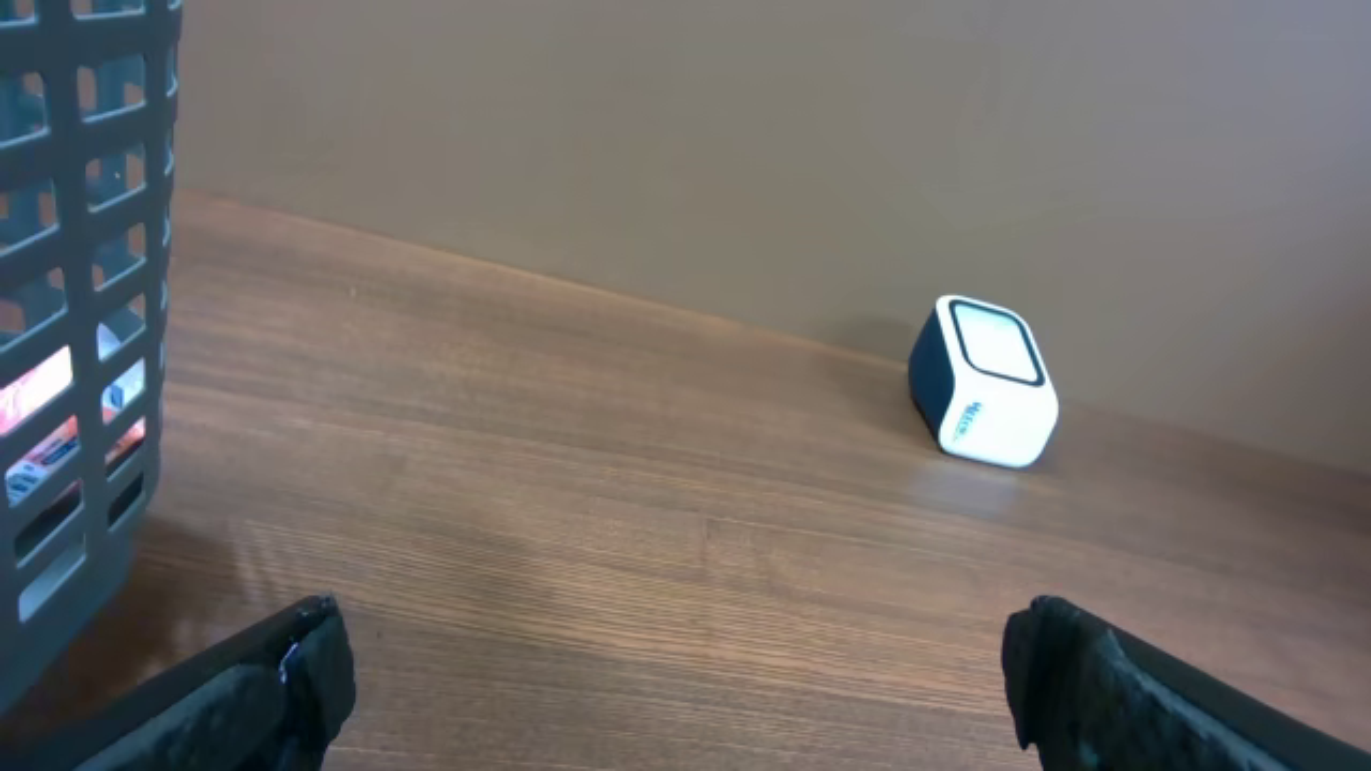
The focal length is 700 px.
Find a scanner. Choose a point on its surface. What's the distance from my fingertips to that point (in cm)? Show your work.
Where the fingertips would meet: pixel (680, 634), depth ≈ 9.5 cm
Scanner: pixel (986, 384), depth ≈ 51.1 cm
Forward = object depth - fingertip depth = 51.1 - 9.5 = 41.6 cm
Right of the fingertips ≈ 22.1 cm
Down from the fingertips ≈ -3.7 cm
Total distance = sqrt(forward^2 + right^2 + down^2) = sqrt(41.6^2 + 22.1^2 + (-3.7)^2) = 47.3 cm
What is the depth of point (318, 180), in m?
0.566
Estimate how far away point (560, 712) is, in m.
0.270
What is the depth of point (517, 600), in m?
0.310
